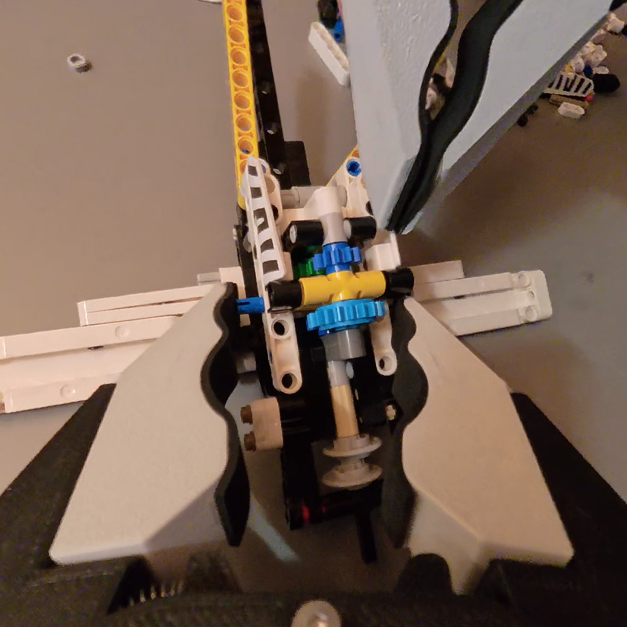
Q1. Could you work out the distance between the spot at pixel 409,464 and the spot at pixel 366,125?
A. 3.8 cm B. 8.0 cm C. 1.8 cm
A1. B

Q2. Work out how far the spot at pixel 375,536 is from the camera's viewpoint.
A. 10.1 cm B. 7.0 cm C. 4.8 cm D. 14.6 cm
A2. D

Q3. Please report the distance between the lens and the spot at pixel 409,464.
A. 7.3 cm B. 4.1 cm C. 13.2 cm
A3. A

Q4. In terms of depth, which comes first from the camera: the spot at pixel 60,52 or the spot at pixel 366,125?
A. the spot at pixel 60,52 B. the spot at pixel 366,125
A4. B

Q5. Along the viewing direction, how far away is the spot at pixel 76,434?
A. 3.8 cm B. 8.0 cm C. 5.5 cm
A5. B

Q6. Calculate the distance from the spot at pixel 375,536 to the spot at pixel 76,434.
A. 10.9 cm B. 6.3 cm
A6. A

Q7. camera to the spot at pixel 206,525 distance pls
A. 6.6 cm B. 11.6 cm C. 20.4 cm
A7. A

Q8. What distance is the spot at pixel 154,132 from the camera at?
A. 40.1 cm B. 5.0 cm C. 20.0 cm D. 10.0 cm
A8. C

